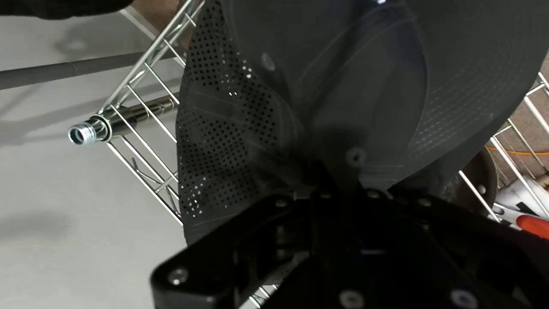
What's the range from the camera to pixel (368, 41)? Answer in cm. Roughly 12.8 cm.
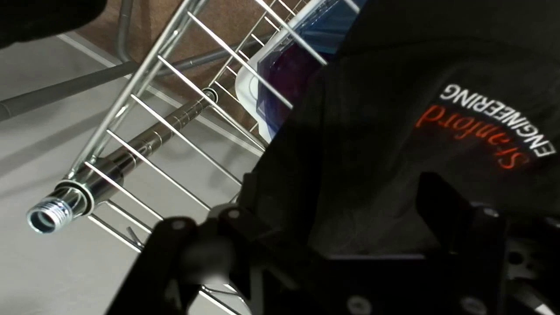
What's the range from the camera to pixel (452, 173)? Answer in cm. Roughly 16.7 cm.
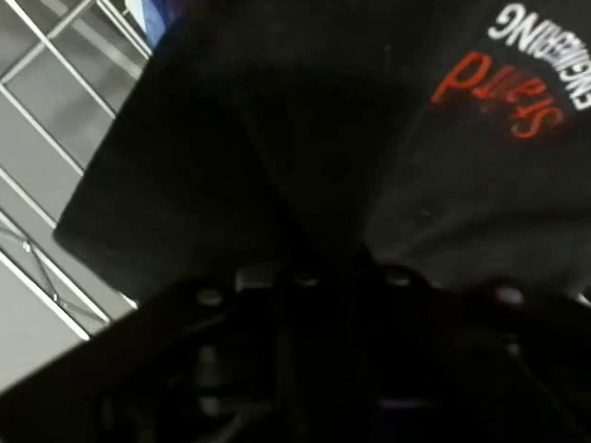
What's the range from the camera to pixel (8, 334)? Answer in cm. Roughly 65.6 cm.
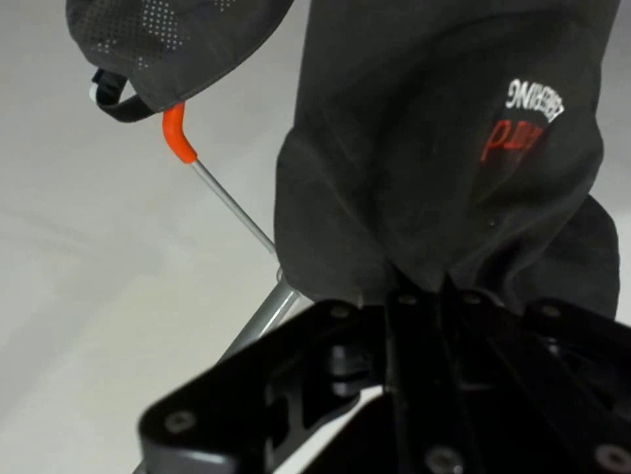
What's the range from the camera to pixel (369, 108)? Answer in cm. Roughly 15.9 cm.
